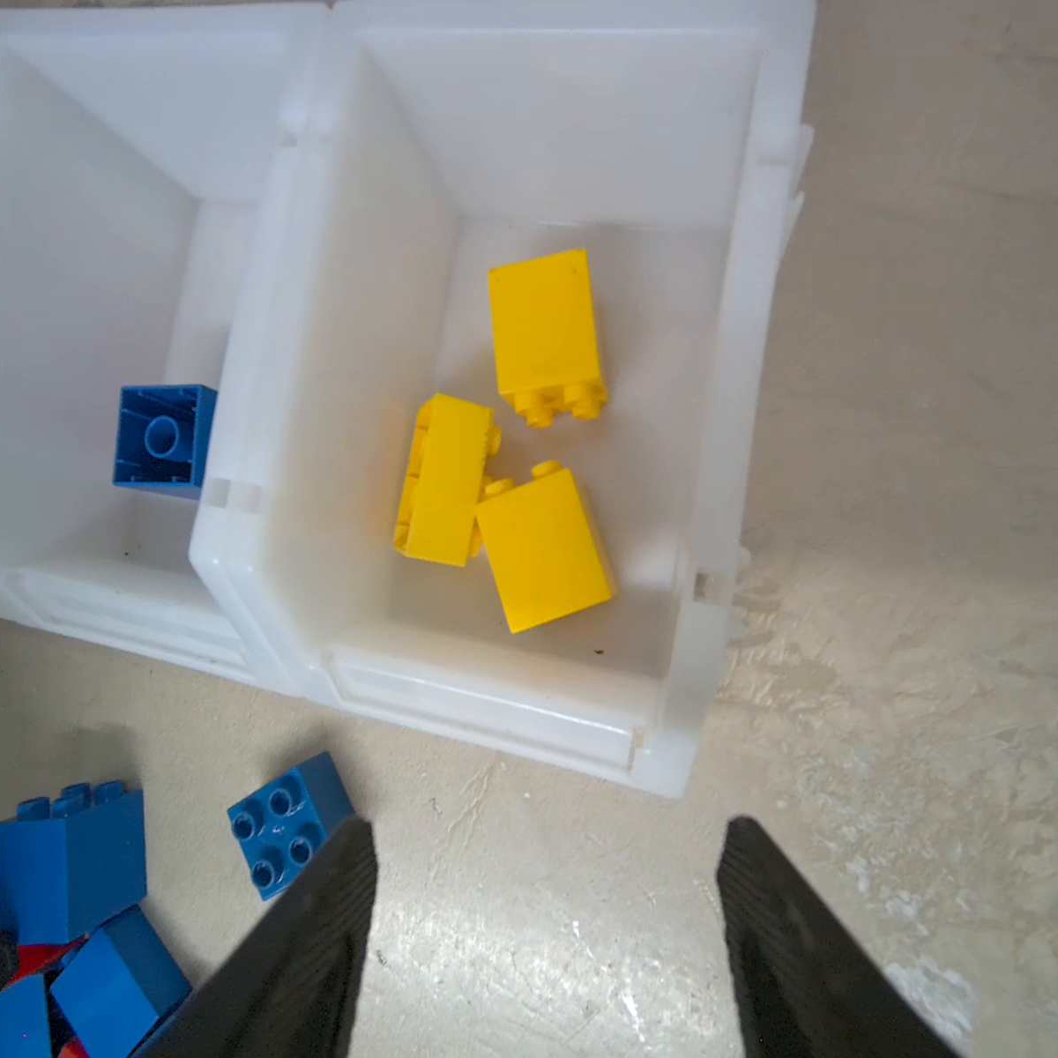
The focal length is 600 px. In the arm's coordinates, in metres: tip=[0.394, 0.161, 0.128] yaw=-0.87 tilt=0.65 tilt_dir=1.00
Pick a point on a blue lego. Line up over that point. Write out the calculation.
Blue lego: at (285, 821)
Spot straight below the gripper: (601, 754)
Error right in the image: about -0.114 m
Error up in the image: about -0.030 m
Image right, in the arm's axes = (cos(yaw), sin(yaw)) = (cos(-0.87), sin(-0.87)) = (0.645, -0.764)
Image up, in the arm's axes = (-sin(yaw), cos(yaw)) = (0.764, 0.645)
Move = error right * image right + error up * image up = -0.114 * (0.645, -0.764) + (-0.030) * (0.764, 0.645) = (-0.096, 0.068) m
New position = tip + move = (0.394, 0.161) + (-0.096, 0.068) = (0.298, 0.229) m
Length of the move = sqrt((-0.096)^2 + 0.068^2) = 0.118 m
Lined up before the move (within 0.02 m)? 0.118 >= 0.02, so no
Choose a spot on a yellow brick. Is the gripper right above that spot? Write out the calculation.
Yellow brick: at (537, 292)
Spot straight below the gripper: (601, 754)
Error right in the image: about -0.017 m
Error up in the image: about 0.129 m
Image right, in the arm's axes = (cos(yaw), sin(yaw)) = (cos(-0.87), sin(-0.87)) = (0.645, -0.764)
Image up, in the arm's axes = (-sin(yaw), cos(yaw)) = (0.764, 0.645)
Move = error right * image right + error up * image up = -0.017 * (0.645, -0.764) + 0.129 * (0.764, 0.645) = (0.088, 0.096) m
New position = tip + move = (0.394, 0.161) + (0.088, 0.096) = (0.482, 0.257) m
Length of the move = sqrt(0.088^2 + 0.096^2) = 0.130 m
Lined up (within 0.02 m)? 0.130 >= 0.02, so no
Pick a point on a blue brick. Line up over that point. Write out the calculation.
Blue brick: at (73, 843)
Spot straight below the gripper: (601, 754)
Error right in the image: about -0.194 m
Error up in the image: about -0.039 m
Image right, in the arm's axes = (cos(yaw), sin(yaw)) = (cos(-0.87), sin(-0.87)) = (0.645, -0.764)
Image up, in the arm's axes = (-sin(yaw), cos(yaw)) = (0.764, 0.645)
Move = error right * image right + error up * image up = -0.194 * (0.645, -0.764) + (-0.039) * (0.764, 0.645) = (-0.155, 0.123) m
New position = tip + move = (0.394, 0.161) + (-0.155, 0.123) = (0.239, 0.284) m
Length of the move = sqrt((-0.155)^2 + 0.123^2) = 0.198 m
Lined up before the move (within 0.02 m)? 0.198 >= 0.02, so no
